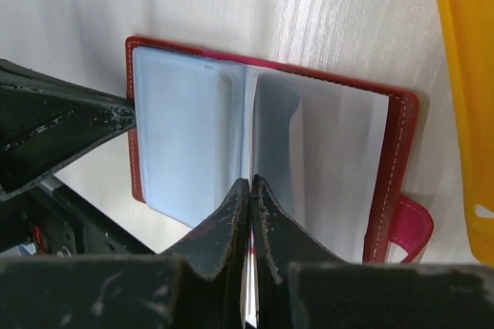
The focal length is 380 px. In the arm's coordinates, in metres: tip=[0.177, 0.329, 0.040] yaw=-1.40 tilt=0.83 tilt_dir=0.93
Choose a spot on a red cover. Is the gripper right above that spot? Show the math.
Red cover: at (402, 113)
Going straight down, the gripper lands at: (283, 168)
Error right in the image ≈ 0.047 m
Error up in the image ≈ 0.031 m
Image right, in the arm's axes = (cos(yaw), sin(yaw)) = (cos(-1.40), sin(-1.40)) = (0.170, -0.985)
Image up, in the arm's axes = (-sin(yaw), cos(yaw)) = (0.985, 0.170)
Move = error right × image right + error up × image up = 0.047 × (0.170, -0.985) + 0.031 × (0.985, 0.170) = (0.039, -0.041) m
Goal = tip + move = (0.177, 0.329) + (0.039, -0.041) = (0.216, 0.288) m
Distance to move = √(0.039² + (-0.041)²) = 0.057 m
Lined up (within 0.02 m)? 0.057 ≥ 0.02, so no
